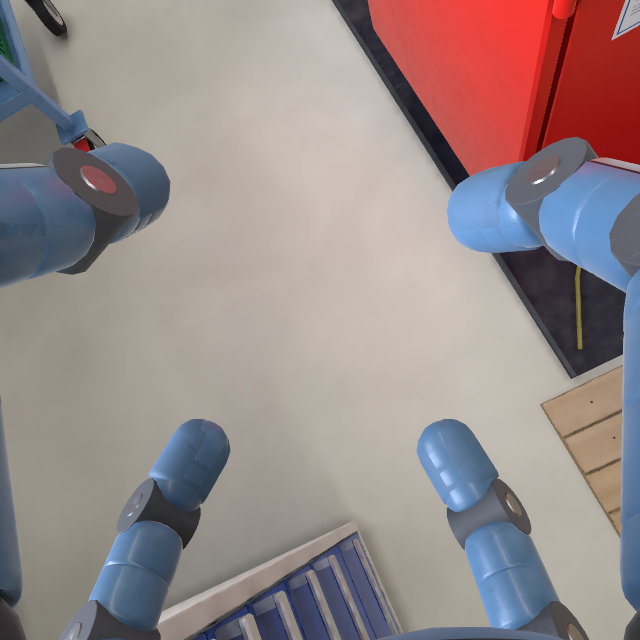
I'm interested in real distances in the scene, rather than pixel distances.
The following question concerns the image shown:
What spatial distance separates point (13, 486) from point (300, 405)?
0.88 metres

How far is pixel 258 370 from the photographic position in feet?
4.70

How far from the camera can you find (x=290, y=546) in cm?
129.6

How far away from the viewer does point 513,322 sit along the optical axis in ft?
4.26

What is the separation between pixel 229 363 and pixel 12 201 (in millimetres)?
1389

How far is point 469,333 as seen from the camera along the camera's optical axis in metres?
1.32

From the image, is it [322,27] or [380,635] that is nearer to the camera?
[380,635]

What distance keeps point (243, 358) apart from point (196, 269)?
0.31m

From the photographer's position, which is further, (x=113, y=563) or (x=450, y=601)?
(x=450, y=601)

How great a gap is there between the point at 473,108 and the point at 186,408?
3.338ft

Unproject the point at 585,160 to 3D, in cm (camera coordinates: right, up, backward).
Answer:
(5.4, 3.3, -10.9)

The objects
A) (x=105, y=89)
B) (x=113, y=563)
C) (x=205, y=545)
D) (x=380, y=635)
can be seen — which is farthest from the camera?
(x=105, y=89)

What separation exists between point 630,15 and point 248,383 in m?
1.10

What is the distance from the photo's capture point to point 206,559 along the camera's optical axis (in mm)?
1338

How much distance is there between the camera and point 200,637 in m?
0.48

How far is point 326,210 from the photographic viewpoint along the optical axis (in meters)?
1.50

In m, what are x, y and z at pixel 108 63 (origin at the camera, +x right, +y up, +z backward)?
(-0.734, 0.890, -1.858)

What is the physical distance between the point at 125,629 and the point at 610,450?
1.25m

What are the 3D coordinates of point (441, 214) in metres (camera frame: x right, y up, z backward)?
(0.321, 0.279, -1.415)

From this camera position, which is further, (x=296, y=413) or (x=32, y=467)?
(x=32, y=467)

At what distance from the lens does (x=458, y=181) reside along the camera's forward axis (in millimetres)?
1422

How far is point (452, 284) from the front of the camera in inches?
53.54

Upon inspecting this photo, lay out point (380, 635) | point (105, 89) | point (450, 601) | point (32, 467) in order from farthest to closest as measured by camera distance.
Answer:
1. point (105, 89)
2. point (32, 467)
3. point (450, 601)
4. point (380, 635)
